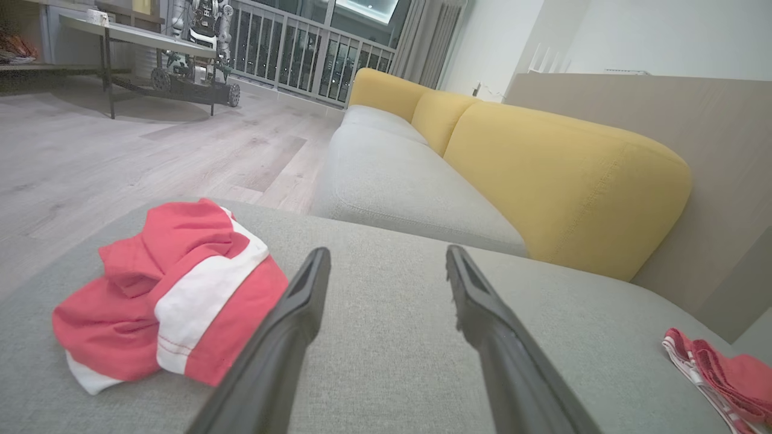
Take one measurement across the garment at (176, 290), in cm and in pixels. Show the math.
True size ~ 18.0 cm
Edge pixels: (106, 386), (232, 216)
Apparent size = sqrt((232 - 106)**2 + (386 - 216)**2) = 212 px
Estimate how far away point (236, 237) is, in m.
0.273
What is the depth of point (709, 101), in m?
0.726
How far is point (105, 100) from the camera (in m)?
1.781
